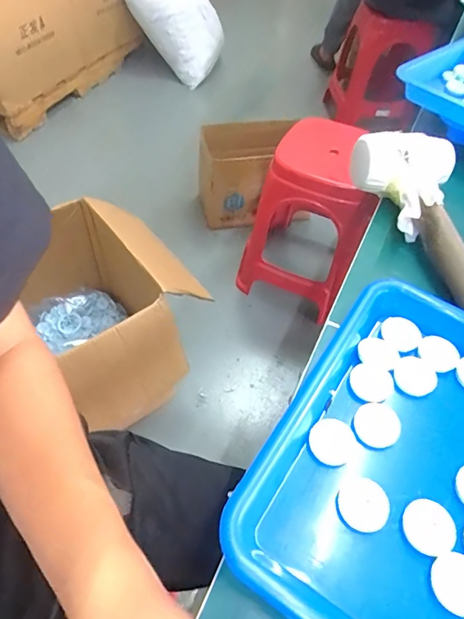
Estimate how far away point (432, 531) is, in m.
0.267
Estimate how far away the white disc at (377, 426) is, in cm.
30.7
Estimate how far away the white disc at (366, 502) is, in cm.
27.7
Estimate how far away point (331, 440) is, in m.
0.298
